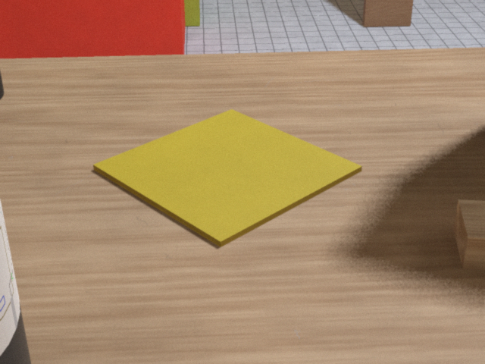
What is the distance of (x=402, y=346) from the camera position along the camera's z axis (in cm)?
29.2

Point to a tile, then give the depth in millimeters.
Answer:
[226, 174], 401 millimeters

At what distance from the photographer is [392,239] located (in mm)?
355

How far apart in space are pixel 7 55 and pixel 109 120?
1860 millimetres

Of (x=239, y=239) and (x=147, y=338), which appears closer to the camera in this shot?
(x=147, y=338)

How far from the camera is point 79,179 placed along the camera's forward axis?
404 millimetres

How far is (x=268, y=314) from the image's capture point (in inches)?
12.16

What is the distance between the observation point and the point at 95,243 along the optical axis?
35.3 cm

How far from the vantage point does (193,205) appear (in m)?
0.38

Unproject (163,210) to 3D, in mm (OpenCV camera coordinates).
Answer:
(-39, 14, 375)

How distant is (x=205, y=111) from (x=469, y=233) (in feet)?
0.66

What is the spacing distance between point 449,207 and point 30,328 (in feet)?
0.67

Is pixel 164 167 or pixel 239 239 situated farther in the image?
pixel 164 167

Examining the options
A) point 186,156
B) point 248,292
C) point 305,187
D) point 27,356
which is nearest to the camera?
point 27,356

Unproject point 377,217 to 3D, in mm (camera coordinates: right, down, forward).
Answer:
(65, 17, 371)

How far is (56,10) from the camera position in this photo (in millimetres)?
2143

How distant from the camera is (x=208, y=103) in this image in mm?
488

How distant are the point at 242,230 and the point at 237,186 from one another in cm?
4.0
